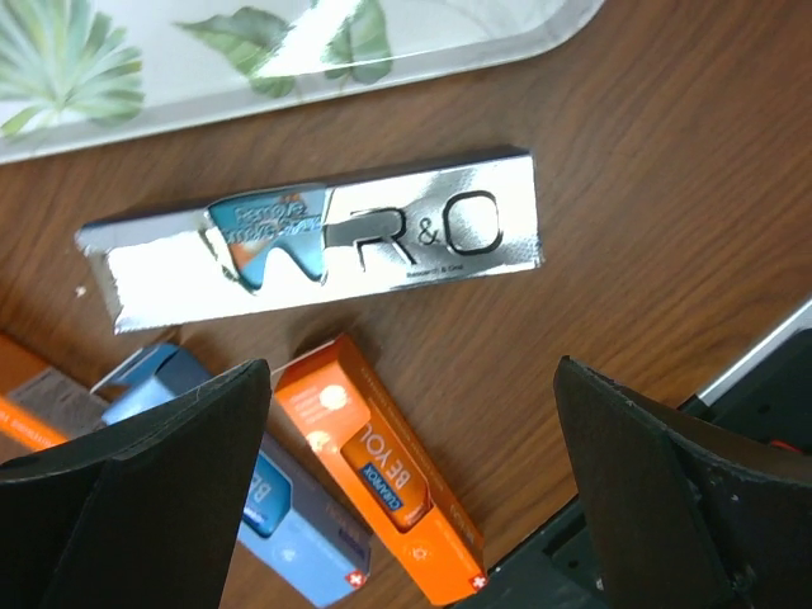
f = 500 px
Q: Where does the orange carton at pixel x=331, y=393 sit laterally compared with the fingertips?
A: Roughly 38 mm left.
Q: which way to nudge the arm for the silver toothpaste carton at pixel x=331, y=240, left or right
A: Easy: left.
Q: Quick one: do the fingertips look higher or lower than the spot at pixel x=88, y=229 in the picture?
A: The fingertips are lower in the picture.
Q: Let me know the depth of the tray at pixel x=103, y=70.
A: I'd estimate 210 mm.
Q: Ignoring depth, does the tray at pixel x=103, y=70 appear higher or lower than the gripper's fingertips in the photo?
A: In the photo, the tray at pixel x=103, y=70 appears higher than the gripper's fingertips.
